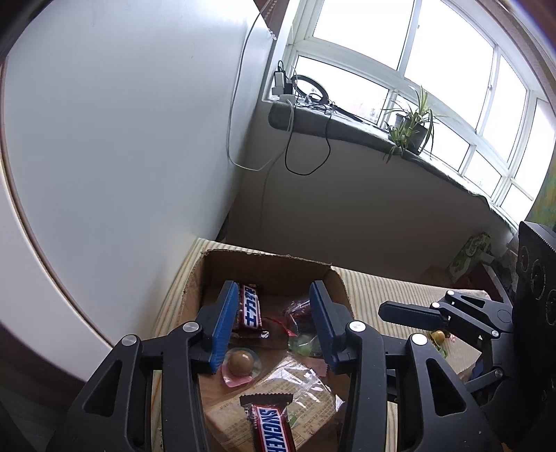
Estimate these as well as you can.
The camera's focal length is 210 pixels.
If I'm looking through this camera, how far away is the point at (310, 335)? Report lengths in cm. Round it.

Around 22 cm.

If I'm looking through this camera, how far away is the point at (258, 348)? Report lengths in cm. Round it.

Around 21 cm.

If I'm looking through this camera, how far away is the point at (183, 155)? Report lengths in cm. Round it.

Around 21 cm.

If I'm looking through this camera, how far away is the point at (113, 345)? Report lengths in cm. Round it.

Around 12 cm.

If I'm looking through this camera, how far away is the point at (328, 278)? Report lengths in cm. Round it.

Around 26 cm.

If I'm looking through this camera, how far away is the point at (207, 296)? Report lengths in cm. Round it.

Around 25 cm.

